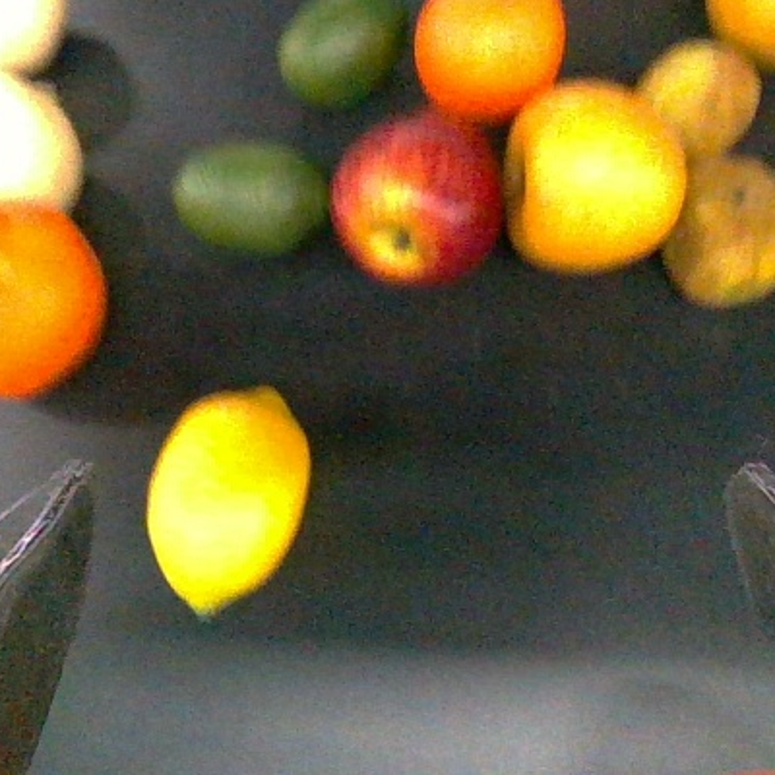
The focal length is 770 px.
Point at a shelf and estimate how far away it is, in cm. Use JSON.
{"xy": [537, 487], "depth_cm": 34.5}
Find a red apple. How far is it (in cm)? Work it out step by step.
Pixel: (419, 194)
Edges: (331, 206), (499, 190)
Size in the image = √((499 − 331)² + (206 − 190)²) = 169 px
True size ≈ 7.9 cm
Depth = focal length × true size ÷ size in the image = 770 × 7.9 ÷ 169 = 36.0 cm
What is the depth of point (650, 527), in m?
0.331
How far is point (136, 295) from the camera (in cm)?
41.8
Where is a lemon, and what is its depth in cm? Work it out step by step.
Pixel: (229, 495)
Edges: (155, 465), (298, 530)
Size in the image = √((298 − 155)² + (530 − 465)²) = 157 px
True size ≈ 6.7 cm
Depth = focal length × true size ÷ size in the image = 770 × 6.7 ÷ 157 = 32.9 cm
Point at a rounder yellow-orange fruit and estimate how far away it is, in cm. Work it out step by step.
Pixel: (593, 175)
Edges: (595, 80), (595, 272)
Size in the image = 272 − 80 = 192 px
True size ≈ 8.9 cm
Depth = focal length × true size ÷ size in the image = 770 × 8.9 ÷ 192 = 35.7 cm
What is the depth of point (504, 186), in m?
0.373
